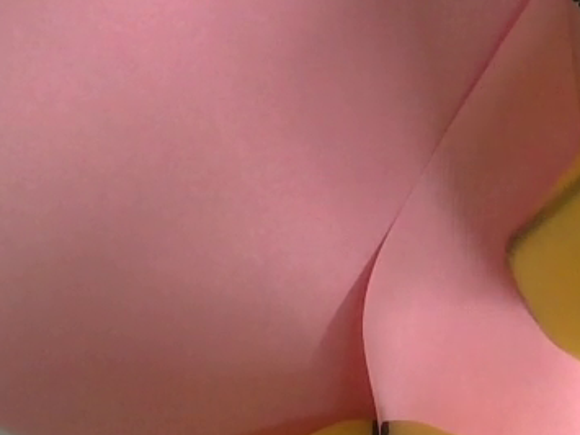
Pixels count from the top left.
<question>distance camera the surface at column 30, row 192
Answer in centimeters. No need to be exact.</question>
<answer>About 8 cm</answer>
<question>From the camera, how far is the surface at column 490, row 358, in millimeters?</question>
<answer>About 96 mm</answer>
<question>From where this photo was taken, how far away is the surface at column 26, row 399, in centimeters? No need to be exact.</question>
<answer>About 8 cm</answer>
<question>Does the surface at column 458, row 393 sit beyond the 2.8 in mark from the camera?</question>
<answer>Yes</answer>
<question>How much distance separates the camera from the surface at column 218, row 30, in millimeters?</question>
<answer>About 83 mm</answer>
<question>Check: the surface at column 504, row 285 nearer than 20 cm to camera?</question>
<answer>Yes</answer>
